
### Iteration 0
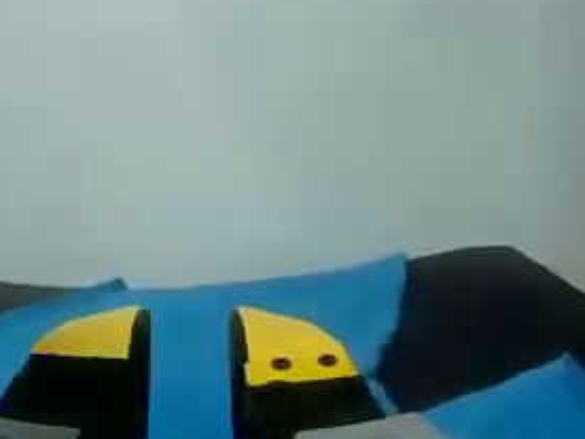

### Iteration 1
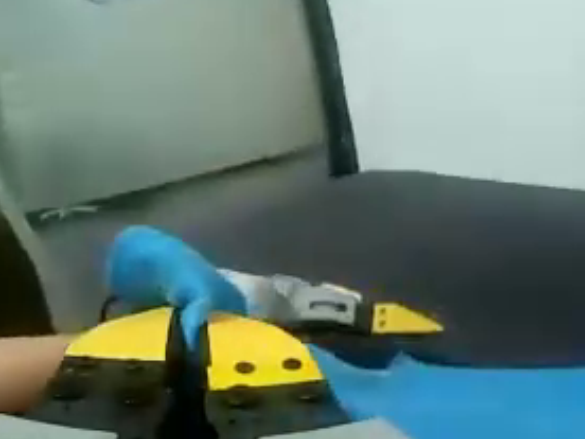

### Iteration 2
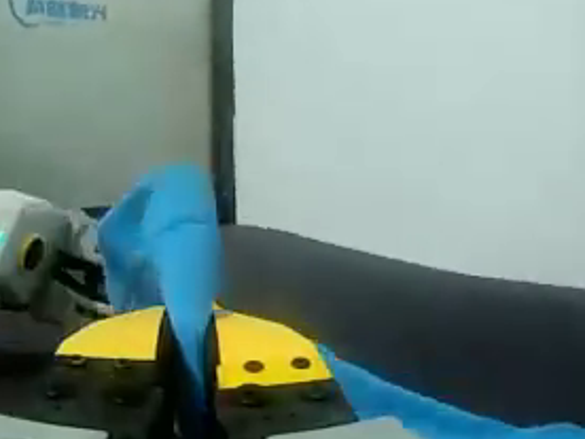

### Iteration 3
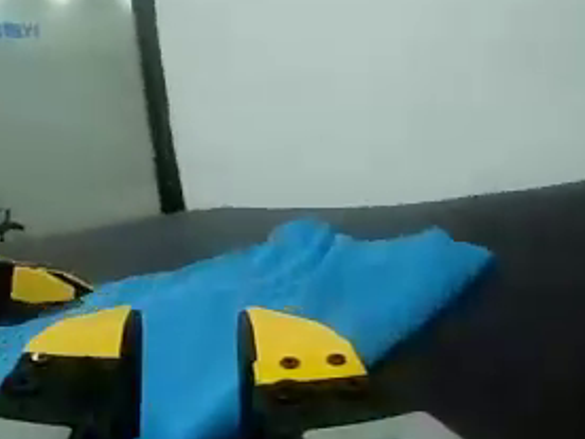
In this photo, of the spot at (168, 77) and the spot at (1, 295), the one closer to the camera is the spot at (1, 295).
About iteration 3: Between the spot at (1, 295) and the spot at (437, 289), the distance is 31.0cm.
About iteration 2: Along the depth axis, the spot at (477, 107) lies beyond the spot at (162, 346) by 57.8cm.
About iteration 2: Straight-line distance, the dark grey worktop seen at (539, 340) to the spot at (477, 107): 38.9cm.
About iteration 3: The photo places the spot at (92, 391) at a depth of 7.3cm.
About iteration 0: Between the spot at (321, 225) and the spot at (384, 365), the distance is 40.5cm.
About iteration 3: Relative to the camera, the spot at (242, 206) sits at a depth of 106.7cm.
